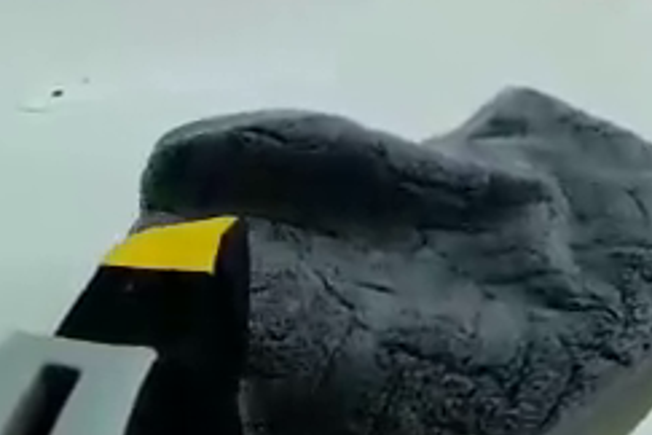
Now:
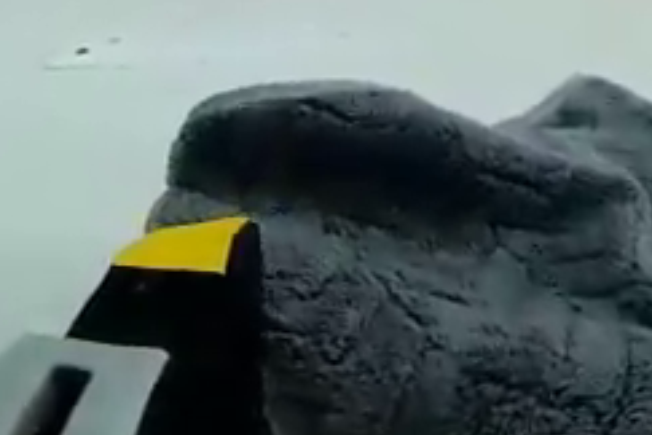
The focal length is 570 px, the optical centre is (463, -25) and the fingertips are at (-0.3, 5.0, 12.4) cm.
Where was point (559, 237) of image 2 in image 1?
[479, 235]
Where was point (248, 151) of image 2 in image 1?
[205, 174]
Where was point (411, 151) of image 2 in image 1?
[343, 167]
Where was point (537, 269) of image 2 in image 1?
[457, 263]
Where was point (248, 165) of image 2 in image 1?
[205, 186]
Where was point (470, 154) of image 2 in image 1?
[395, 167]
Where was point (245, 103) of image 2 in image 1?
[203, 132]
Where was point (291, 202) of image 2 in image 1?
[244, 215]
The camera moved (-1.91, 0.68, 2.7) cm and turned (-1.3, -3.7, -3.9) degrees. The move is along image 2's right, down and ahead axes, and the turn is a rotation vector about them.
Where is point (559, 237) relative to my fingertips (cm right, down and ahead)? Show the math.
In image 1: (479, 235)
Lens distortion: too large to triangulate
Depth by eye ~ 16.3 cm
Right of the camera ~ 3.0 cm
Down from the camera ~ 8.2 cm
Offset = (right, down, depth) - fingertips = (3.0, 8.2, 16.3) - (-0.3, 5.0, 12.4) = (3.3, 3.2, 3.9) cm
Between the fingers? no
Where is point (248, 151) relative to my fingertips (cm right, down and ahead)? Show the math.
In image 1: (205, 174)
Lens distortion: too large to triangulate
Depth by eye ~ 15.8 cm
Right of the camera ~ -6.5 cm
Down from the camera ~ 5.3 cm
Offset = (right, down, depth) - fingertips = (-6.5, 5.3, 15.8) - (-0.3, 5.0, 12.4) = (-6.2, 0.3, 3.4) cm
Between the fingers? no
